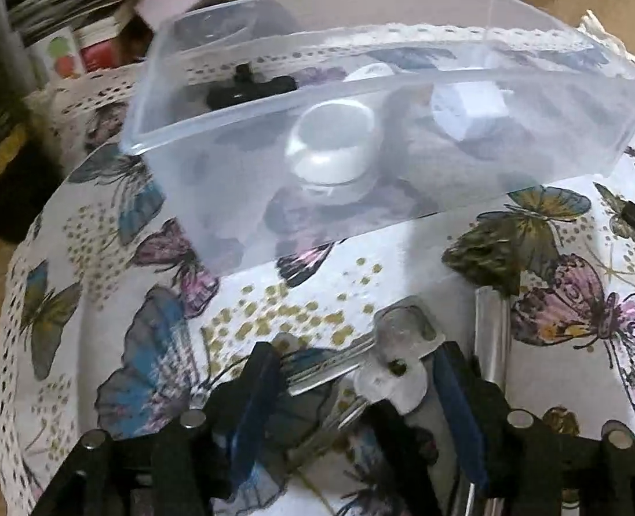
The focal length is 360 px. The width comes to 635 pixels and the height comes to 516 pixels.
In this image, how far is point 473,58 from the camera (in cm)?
26.9

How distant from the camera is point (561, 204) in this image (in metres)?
0.16

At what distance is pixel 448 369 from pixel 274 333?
64mm

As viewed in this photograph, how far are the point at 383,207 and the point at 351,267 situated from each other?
0.03 metres

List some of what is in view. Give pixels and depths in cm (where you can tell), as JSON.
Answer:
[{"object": "clear bin", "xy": [219, 188]}, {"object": "steel tube", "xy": [491, 338], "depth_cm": 11.7}]

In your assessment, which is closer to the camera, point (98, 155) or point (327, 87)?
point (327, 87)

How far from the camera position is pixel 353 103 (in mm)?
97

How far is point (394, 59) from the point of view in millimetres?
259

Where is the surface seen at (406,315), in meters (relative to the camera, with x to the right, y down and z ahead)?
(0.033, 0.022, 0.130)

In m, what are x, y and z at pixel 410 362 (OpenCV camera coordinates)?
(0.032, 0.037, 0.118)

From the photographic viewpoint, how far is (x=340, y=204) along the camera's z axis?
0.13m

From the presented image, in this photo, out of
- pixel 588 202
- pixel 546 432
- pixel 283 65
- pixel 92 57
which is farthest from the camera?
pixel 283 65

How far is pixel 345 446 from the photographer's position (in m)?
0.10

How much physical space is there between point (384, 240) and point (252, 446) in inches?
4.01

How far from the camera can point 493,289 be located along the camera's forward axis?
130mm

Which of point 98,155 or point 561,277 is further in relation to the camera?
point 98,155

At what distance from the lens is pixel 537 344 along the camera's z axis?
0.12 m

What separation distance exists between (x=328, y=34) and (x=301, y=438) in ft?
0.91
